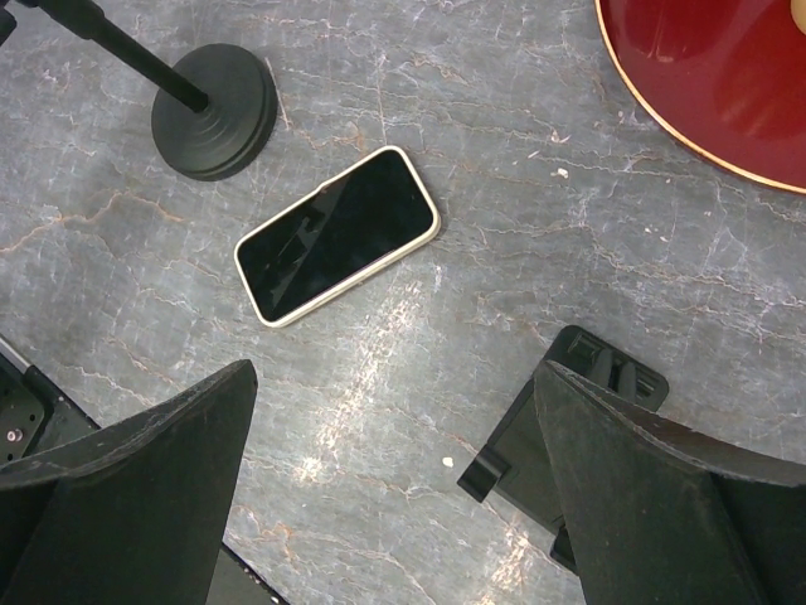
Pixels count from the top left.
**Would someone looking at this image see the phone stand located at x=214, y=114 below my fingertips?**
No

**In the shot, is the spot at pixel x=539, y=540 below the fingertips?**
Yes

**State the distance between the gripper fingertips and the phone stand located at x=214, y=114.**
Around 12.7 inches

